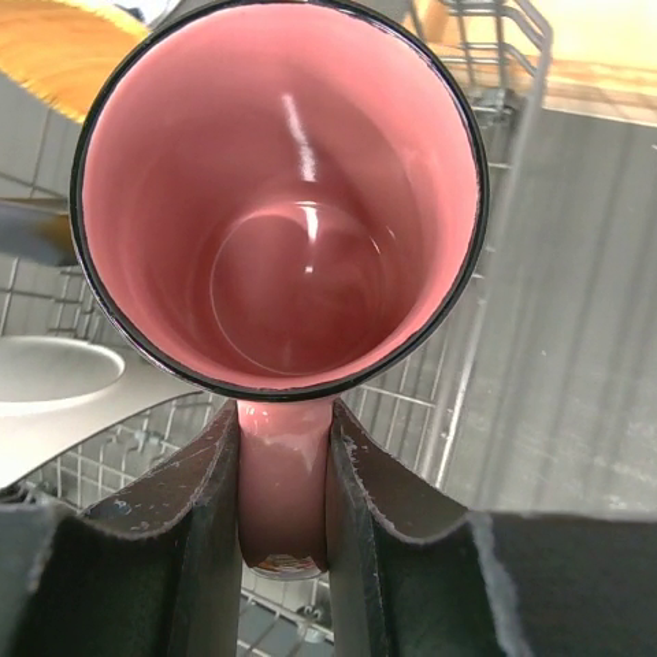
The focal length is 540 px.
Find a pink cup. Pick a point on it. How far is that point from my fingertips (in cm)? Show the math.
Where the fingertips would meet: pixel (287, 405), depth ≈ 14.9 cm
Pink cup: pixel (278, 197), depth ≈ 16.4 cm
Ahead = object depth − fingertip depth = 16.4 − 14.9 = 1.5 cm
Right of the fingertips ≈ -0.3 cm
Down from the fingertips ≈ -6.2 cm
Distance = √(ahead² + right² + down²) = √(1.5² + (-0.3)² + (-6.2)²) = 6.4 cm
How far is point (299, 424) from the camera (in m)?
0.13
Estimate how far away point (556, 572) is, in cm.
3.2
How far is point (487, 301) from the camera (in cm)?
44.3
